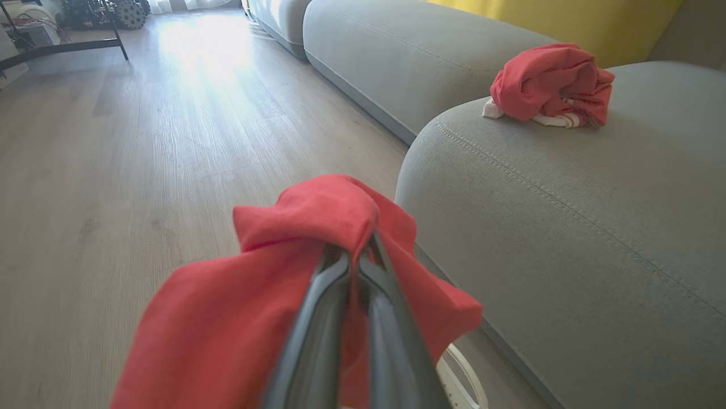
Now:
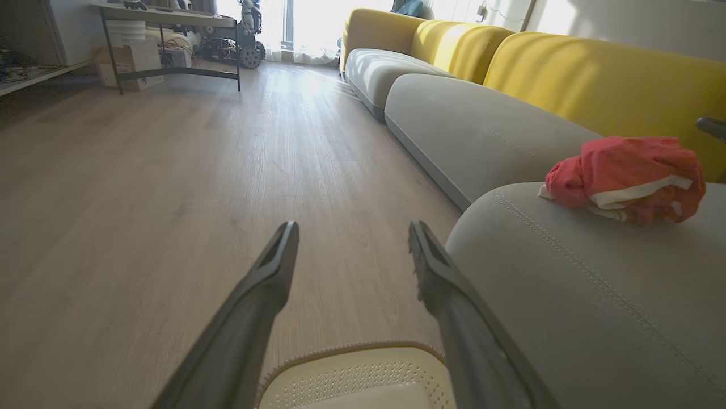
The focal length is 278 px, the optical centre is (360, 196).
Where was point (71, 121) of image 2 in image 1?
out of view
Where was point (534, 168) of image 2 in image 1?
[474, 83]
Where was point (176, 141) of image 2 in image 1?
[60, 142]
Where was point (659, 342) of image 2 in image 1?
[633, 259]
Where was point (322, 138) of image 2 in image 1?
[240, 96]
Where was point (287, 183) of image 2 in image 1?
[209, 160]
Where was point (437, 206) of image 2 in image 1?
[382, 145]
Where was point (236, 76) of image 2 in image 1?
[118, 42]
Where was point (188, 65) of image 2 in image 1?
[55, 41]
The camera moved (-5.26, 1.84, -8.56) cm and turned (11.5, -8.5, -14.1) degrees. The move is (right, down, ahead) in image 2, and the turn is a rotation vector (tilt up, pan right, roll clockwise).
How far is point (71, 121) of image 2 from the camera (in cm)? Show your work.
Same point in image 1: out of view, so can't triangulate
Depth by eye ≈ 128.5 cm
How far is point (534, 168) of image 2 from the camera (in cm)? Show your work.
Same point in image 1: (474, 83)
Lens distortion: small
Corrected for the turn = (474, 83) rotated by (-11.5, 8.5, 14.1) degrees = (537, 174)
Shift in y = 174 − 168 = 6 px, too small to triangulate
Depth by eye ≈ 74.9 cm
